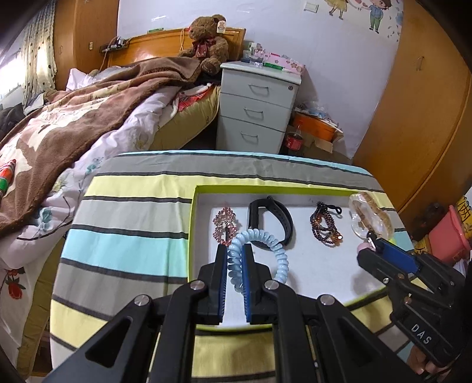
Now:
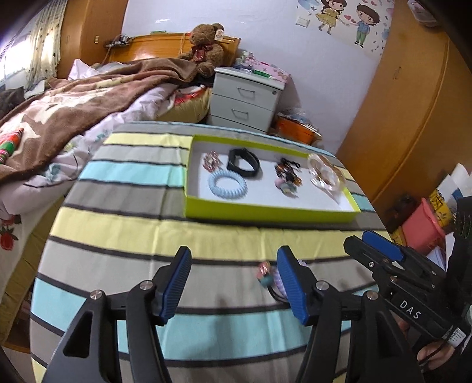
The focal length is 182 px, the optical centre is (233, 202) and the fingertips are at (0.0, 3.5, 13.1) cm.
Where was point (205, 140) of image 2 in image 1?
[215, 191]
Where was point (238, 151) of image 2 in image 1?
[262, 201]
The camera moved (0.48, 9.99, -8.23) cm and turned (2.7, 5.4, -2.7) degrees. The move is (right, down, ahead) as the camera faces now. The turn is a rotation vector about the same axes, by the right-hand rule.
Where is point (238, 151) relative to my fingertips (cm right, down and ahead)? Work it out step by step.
In image 1: (262, 201)
Lens distortion: small
With the camera's turn undone = (262, 201) rotated by (-2.7, -5.4, 2.7) degrees = (244, 211)
Shift in y = 211 − 151 = 60 px
Pixels from centre = 211 − 202 = 9 px
Depth = (focal length × move down − pixels from centre × move ahead) / shift = (182 × 9.99 − 9 × (-8.23)) / 60 = (1818.18 − (-74.07)) / 60 = 1892.25 / 60 = 31.5 cm
Right of the camera ≈ 1.0 cm
Down from the camera ≈ -9.2 cm
Offset = (right, down, depth) − fingertips = (1.0, -9.2, 31.5) − (0.0, 3.5, 13.1) = (1.0, -12.7, 18.4) cm
Between the fingers? no
